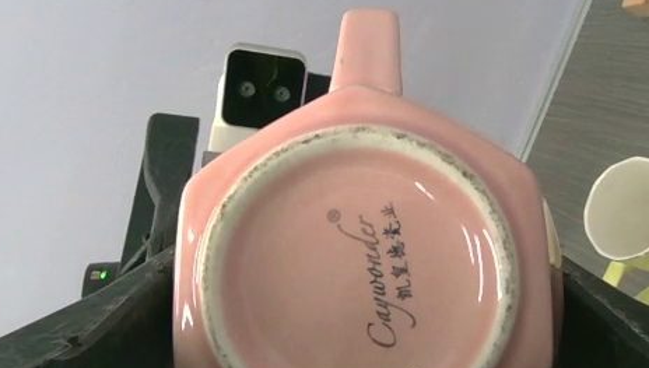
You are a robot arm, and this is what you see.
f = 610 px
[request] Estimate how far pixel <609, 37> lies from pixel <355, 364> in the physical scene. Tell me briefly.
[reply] 69.5 centimeters
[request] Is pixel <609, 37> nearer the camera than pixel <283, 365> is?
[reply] No.
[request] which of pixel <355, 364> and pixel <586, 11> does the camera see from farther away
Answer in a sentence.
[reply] Pixel <586, 11> sits farther back.
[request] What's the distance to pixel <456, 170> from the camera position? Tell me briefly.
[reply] Roughly 9.4 centimeters from the viewpoint.
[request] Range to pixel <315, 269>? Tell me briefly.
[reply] Looks like 9.3 centimeters.
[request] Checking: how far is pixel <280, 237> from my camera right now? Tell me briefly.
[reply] Close to 9.5 centimeters.
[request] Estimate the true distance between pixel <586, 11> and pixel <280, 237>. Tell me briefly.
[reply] About 76.4 centimeters apart.
